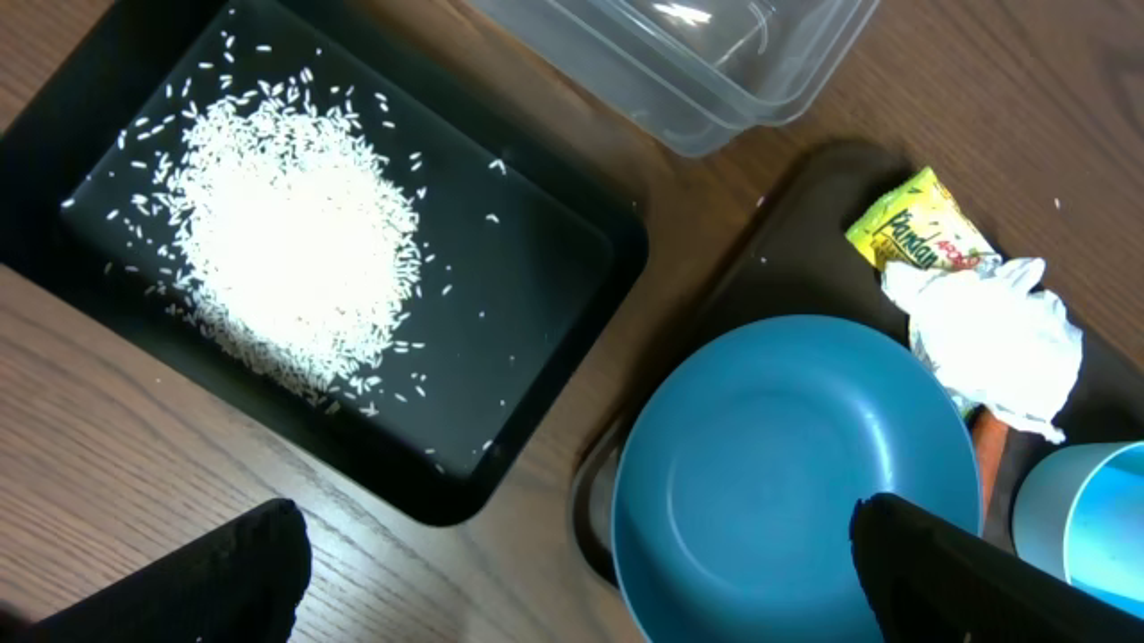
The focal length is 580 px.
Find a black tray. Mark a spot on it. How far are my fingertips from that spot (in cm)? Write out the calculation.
Where the fingertips would meet: pixel (568, 529), depth ≈ 9.5 cm
Black tray: pixel (542, 268), depth ≈ 32.5 cm
Ahead = object depth - fingertip depth = 32.5 - 9.5 = 23.0 cm
Right of the fingertips ≈ -1.7 cm
Down from the fingertips ≈ -6.5 cm
Distance = sqrt(ahead^2 + right^2 + down^2) = sqrt(23.0^2 + (-1.7)^2 + (-6.5)^2) = 24.0 cm
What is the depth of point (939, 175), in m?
0.365
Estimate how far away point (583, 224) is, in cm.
33.0
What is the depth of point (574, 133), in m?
0.331
